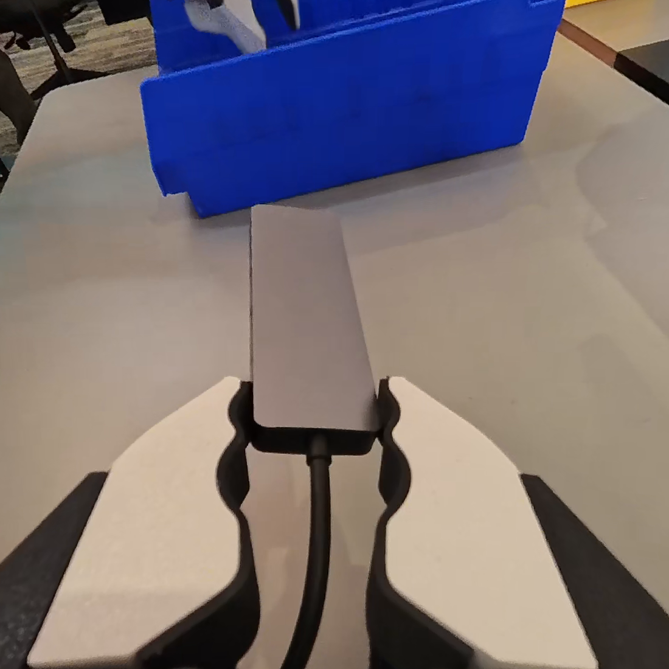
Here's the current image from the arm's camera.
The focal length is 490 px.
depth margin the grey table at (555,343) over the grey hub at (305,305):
13 cm
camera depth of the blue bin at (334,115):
38 cm
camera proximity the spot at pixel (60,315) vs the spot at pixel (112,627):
the spot at pixel (112,627)
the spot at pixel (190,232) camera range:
40 cm
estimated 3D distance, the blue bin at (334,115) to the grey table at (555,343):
22 cm
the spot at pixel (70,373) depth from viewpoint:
30 cm
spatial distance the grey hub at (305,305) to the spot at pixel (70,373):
22 cm
